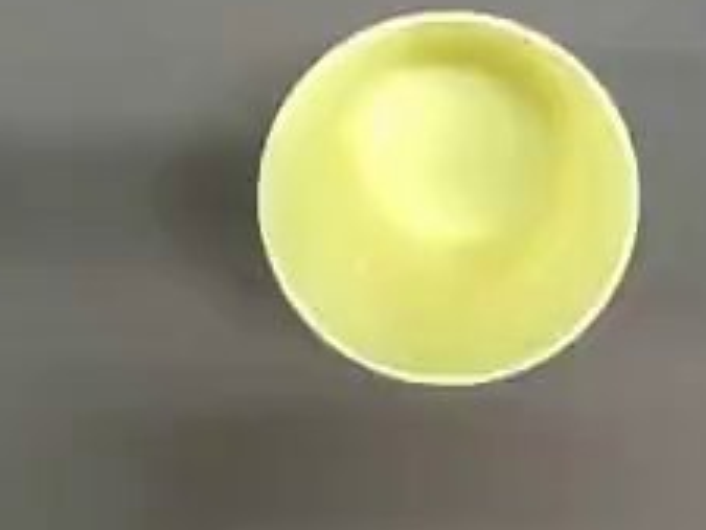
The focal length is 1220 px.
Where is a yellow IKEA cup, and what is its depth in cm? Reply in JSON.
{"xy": [453, 205], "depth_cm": 31.8}
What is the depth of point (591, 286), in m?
0.253
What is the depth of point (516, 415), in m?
0.336
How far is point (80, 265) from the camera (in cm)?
32.4
